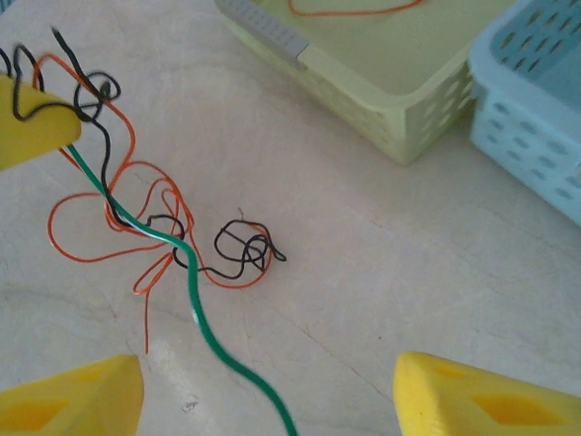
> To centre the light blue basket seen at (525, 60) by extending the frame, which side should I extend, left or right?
Right.
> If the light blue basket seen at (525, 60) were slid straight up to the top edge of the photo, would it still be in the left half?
No.
